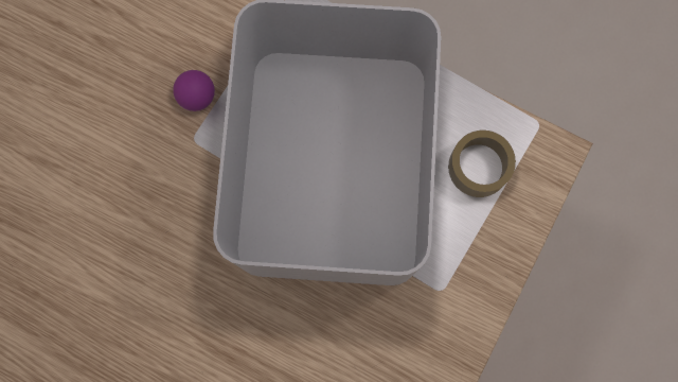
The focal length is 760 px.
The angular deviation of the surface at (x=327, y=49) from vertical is 0 deg.
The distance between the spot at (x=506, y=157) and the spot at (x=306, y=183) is 322 mm.
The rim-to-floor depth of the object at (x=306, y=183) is 197 mm.
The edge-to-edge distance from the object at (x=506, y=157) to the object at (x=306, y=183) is 41 mm.
